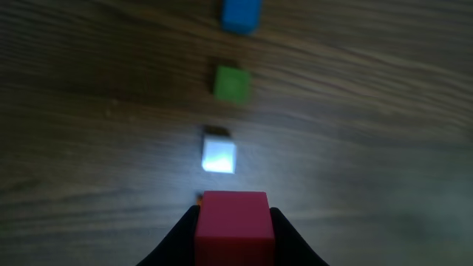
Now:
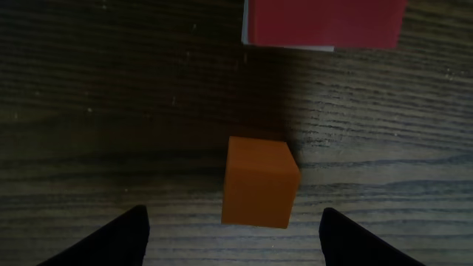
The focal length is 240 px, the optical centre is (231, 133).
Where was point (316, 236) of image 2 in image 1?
on the gripper
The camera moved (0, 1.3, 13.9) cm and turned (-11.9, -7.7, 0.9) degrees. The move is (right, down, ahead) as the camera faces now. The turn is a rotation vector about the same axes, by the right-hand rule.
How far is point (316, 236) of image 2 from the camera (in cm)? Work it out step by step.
In image 1: it moves with the camera, so can't triangulate
Depth by eye: about 8.8 cm
